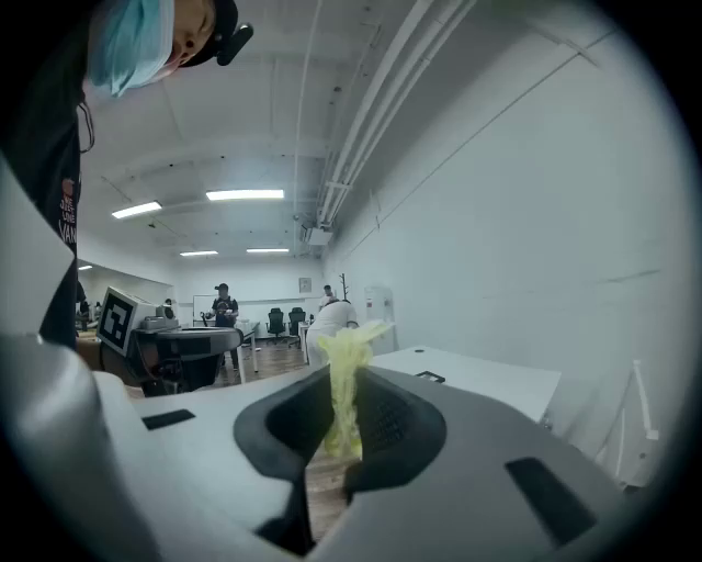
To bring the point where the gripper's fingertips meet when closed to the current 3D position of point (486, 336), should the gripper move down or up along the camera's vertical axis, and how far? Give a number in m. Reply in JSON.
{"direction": "down", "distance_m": 0.300}

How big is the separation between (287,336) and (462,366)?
547.2 centimetres

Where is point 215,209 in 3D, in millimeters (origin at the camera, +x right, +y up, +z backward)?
(-3137, 1722, -3108)

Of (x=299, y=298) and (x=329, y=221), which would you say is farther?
(x=299, y=298)

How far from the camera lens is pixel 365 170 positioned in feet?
8.387

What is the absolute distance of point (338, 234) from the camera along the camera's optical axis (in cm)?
430.0

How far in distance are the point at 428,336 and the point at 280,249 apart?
463.2 centimetres

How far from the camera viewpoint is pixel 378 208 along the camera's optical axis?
2.216m

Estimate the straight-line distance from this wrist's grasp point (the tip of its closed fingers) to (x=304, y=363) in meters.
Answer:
3.473

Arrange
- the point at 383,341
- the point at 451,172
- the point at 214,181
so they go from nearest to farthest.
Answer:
the point at 451,172 < the point at 383,341 < the point at 214,181

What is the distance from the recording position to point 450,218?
1131 mm

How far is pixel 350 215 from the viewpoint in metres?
3.384

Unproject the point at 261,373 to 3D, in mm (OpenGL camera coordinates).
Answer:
(-1523, -1611, -2498)

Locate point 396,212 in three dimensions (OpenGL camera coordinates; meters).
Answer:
(0.565, 0.819, -1.825)

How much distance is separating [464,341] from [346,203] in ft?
11.731

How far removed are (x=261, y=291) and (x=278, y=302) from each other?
0.662 metres

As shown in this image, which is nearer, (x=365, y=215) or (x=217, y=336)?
(x=217, y=336)

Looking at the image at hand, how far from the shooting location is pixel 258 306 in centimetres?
505.8

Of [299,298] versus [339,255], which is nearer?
[339,255]

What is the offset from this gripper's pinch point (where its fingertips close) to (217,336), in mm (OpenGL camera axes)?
(-149, -12, -56)

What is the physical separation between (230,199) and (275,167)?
51.53 inches

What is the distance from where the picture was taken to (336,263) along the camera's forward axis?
451.8cm

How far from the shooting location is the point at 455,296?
3.685ft

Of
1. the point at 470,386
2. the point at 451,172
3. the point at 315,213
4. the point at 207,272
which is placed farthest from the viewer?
the point at 207,272

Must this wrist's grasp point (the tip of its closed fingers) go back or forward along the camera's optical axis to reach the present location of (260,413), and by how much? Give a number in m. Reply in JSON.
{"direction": "back", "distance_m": 0.050}

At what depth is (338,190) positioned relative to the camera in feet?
8.301

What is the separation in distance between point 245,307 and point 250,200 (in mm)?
3426
